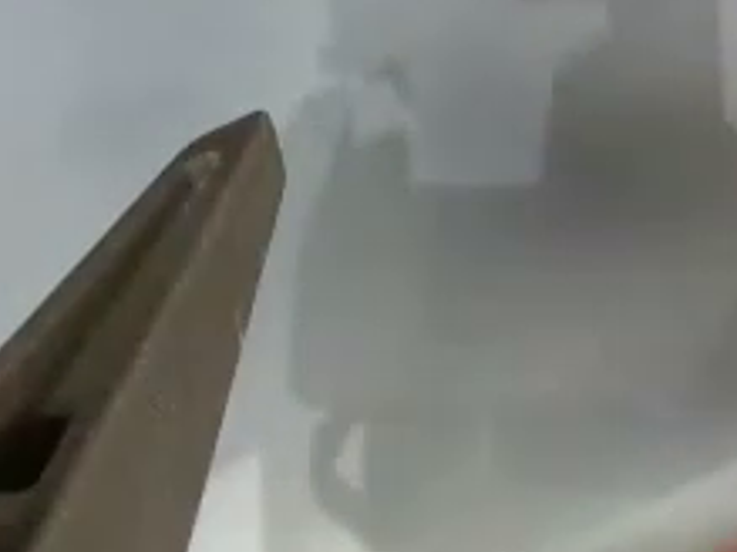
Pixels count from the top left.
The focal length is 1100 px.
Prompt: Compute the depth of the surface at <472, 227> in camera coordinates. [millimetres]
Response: roughly 183 mm

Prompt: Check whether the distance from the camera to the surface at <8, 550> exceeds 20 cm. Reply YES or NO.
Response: NO

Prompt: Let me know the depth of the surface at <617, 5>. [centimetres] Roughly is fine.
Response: roughly 18 cm

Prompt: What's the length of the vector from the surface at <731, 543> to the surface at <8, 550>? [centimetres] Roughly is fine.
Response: roughly 12 cm

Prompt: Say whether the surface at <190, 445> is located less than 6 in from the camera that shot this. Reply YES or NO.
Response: YES

